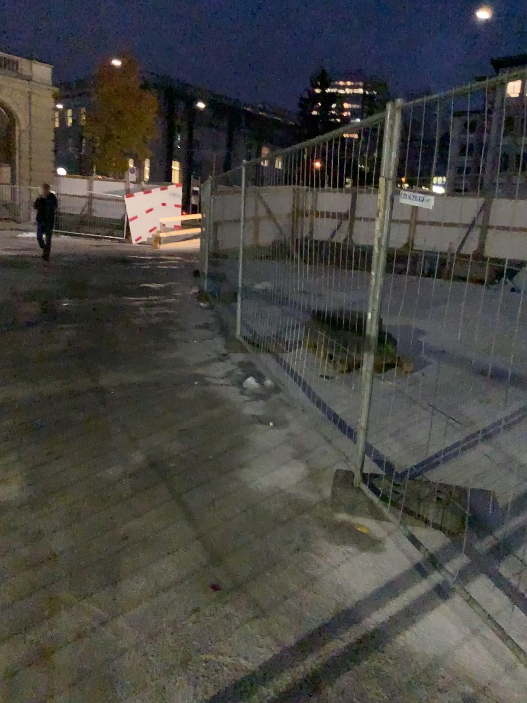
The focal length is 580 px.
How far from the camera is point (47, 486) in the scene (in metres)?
3.07

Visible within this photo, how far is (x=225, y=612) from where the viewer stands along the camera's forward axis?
220 centimetres

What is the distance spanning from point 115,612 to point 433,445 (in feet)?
7.83

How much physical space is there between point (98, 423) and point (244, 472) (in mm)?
1189

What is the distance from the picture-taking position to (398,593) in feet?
7.71

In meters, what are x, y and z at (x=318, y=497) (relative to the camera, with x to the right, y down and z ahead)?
(0.30, 0.82, 3.12)

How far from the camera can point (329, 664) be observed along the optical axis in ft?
6.50

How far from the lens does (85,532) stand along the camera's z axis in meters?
2.65

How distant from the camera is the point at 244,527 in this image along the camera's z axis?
2.78 meters

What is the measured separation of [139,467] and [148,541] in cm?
76

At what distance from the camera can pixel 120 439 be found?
146 inches

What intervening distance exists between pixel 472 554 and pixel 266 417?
191 cm

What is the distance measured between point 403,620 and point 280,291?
303cm

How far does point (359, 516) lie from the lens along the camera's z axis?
115 inches

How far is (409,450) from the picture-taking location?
3.76 metres

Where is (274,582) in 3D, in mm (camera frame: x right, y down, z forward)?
(49, 976, 2389)

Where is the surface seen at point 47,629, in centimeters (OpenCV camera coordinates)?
(-76, 101, 206)

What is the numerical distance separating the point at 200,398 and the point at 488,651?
2.86 metres
